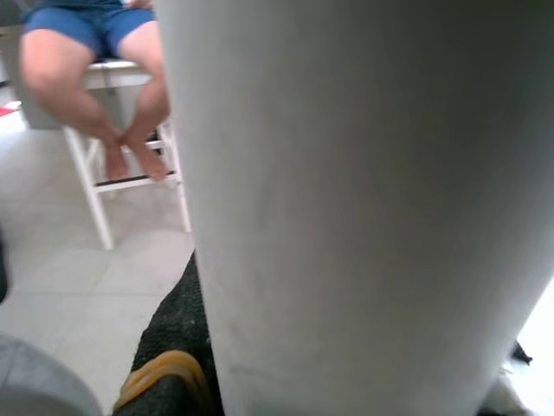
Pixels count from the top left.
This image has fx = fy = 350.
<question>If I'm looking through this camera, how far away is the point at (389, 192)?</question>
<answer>2 in from the camera.</answer>
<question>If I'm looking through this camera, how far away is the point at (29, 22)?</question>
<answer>33 in from the camera.</answer>
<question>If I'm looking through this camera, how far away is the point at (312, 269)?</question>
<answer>2 in from the camera.</answer>
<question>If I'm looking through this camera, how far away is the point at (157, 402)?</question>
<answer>2 in from the camera.</answer>
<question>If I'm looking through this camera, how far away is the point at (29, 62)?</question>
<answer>33 in from the camera.</answer>
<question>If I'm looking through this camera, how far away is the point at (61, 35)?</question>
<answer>33 in from the camera.</answer>
